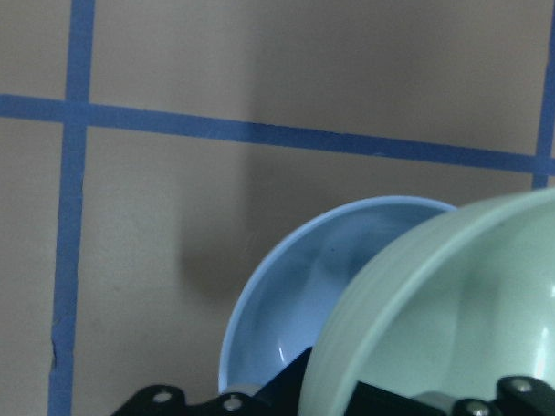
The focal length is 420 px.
The green bowl near column 457, row 304 and the blue bowl near column 287, row 297 are 3 in apart.
From where the picture was taken, the green bowl near column 457, row 304 is about 6 in away.
The blue bowl near column 287, row 297 sits 8 in from the camera.
The camera is separated from the point at column 106, row 222 by 8 in.
